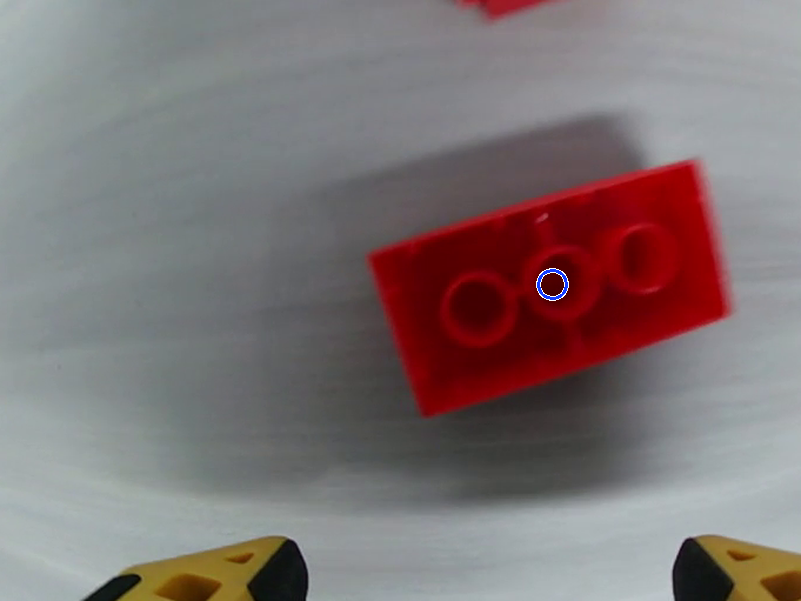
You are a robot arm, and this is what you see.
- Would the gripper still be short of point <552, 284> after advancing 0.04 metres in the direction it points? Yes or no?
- no
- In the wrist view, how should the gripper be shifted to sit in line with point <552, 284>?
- right 0.01 metres, up 0.05 metres
